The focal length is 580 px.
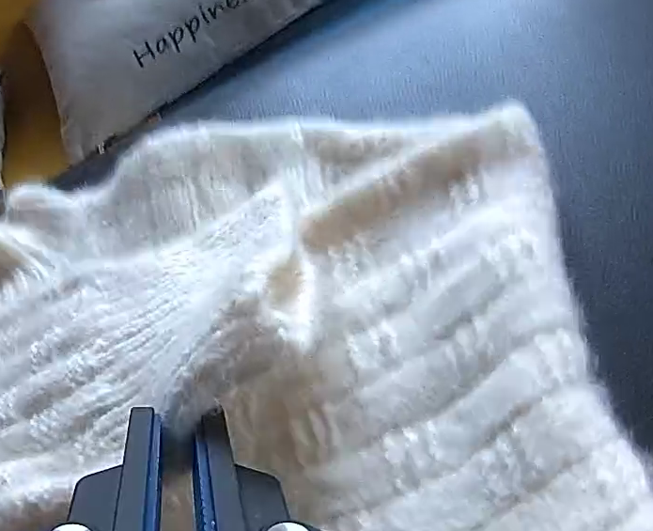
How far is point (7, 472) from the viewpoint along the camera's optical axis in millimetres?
144

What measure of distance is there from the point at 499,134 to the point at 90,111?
1.848ft

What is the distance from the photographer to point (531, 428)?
4.52 inches

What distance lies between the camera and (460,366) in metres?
0.134

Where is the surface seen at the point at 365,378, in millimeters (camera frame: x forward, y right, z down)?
(143, 10, 28)

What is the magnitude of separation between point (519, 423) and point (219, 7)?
592mm

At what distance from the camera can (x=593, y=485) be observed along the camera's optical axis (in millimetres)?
100

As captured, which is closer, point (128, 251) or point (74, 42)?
point (128, 251)

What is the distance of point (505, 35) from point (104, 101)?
20.07 inches

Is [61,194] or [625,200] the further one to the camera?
[61,194]

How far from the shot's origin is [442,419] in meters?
0.129

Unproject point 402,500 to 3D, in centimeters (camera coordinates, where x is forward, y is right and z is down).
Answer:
(12.2, 1.9, 5.1)

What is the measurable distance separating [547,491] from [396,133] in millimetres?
117

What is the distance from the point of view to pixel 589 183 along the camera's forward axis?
0.569 feet

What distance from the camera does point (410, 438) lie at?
0.130 metres

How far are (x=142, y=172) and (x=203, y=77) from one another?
17.49 inches

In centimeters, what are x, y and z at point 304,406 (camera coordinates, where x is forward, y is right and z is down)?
(14.2, -0.5, 3.5)

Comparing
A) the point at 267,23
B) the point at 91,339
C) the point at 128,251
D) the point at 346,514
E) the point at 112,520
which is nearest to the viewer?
the point at 112,520

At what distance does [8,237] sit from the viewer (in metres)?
0.229

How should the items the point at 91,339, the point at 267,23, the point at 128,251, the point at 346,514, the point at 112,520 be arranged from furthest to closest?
the point at 267,23
the point at 128,251
the point at 91,339
the point at 346,514
the point at 112,520

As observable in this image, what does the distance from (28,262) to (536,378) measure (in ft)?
0.650

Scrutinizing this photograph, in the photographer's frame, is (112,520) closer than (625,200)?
Yes

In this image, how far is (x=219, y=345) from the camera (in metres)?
0.116
